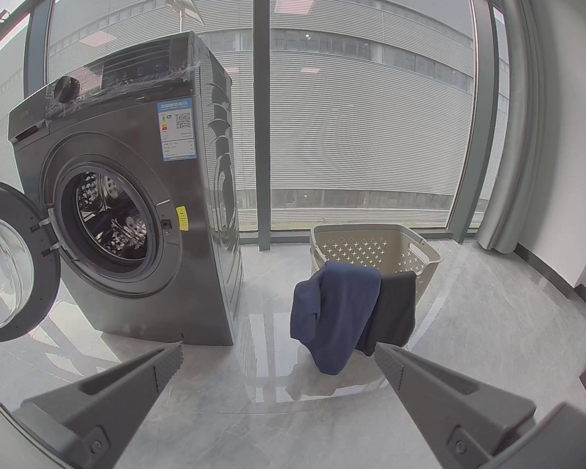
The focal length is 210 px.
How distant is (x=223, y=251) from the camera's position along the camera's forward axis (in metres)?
0.535

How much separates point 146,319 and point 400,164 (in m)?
1.543

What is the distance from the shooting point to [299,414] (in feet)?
1.487

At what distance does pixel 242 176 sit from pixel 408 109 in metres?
1.090

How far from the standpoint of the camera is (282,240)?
1.261 meters

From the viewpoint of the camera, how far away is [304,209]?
1.301 metres

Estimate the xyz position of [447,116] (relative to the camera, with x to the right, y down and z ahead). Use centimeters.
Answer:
(105.7, -79.4, 111.7)

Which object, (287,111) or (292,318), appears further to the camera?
(287,111)

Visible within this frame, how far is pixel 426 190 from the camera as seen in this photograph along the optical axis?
1353 mm

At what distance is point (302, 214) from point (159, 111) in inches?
41.99

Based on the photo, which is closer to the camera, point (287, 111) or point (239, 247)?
point (239, 247)

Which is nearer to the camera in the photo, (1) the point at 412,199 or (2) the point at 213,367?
(2) the point at 213,367

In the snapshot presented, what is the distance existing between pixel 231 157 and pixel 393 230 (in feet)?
2.092

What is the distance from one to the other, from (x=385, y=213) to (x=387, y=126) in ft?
1.883

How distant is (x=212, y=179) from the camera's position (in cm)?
42.0

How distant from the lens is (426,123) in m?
1.129

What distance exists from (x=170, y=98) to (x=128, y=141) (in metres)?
0.119

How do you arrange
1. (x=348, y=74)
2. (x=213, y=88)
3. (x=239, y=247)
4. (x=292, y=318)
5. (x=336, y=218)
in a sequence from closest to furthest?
(x=213, y=88) < (x=292, y=318) < (x=239, y=247) < (x=348, y=74) < (x=336, y=218)

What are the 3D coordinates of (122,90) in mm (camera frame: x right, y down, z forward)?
(-300, -267, 254)

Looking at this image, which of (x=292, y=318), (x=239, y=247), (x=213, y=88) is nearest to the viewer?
(x=213, y=88)

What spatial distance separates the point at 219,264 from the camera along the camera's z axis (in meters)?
0.496

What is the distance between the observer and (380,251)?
77.7 centimetres

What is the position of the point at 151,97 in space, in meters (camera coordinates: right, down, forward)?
(-0.245, -0.249, 0.278)
